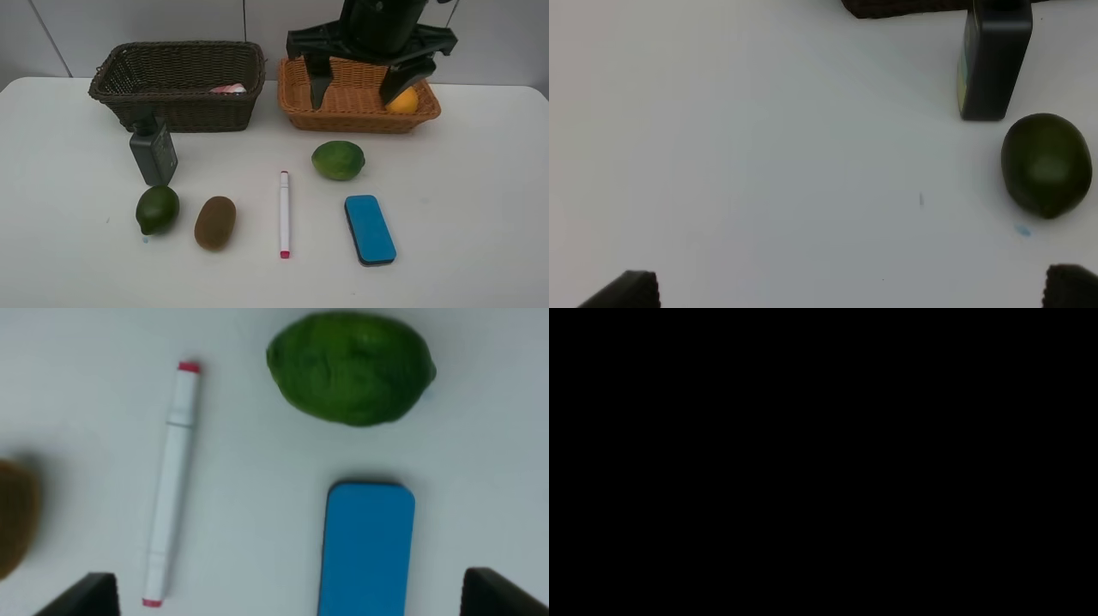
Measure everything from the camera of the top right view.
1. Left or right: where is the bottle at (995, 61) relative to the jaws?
right
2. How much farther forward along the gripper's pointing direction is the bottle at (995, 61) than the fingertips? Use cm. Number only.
27.8
